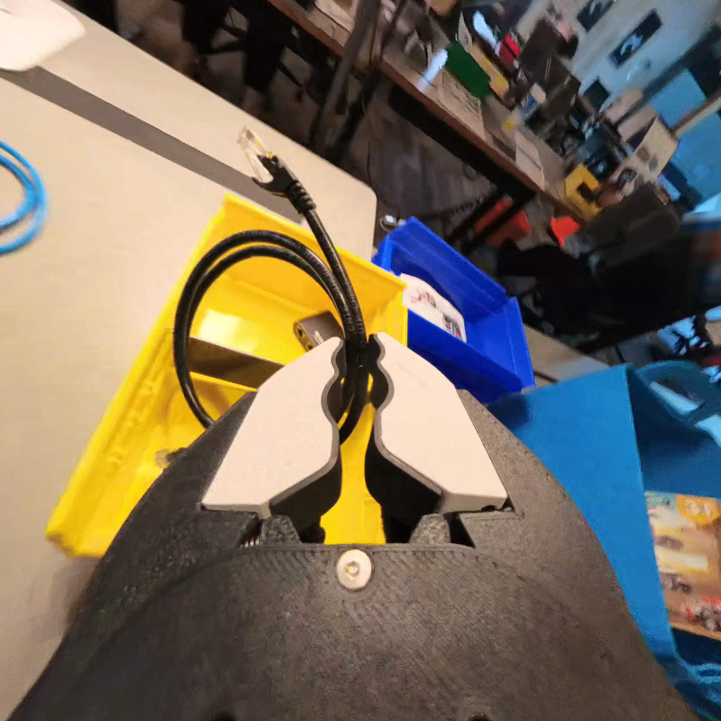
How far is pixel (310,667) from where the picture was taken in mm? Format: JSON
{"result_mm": 40}

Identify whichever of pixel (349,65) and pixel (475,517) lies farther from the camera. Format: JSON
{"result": "pixel (349,65)"}

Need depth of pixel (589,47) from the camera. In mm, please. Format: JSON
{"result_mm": 4941}

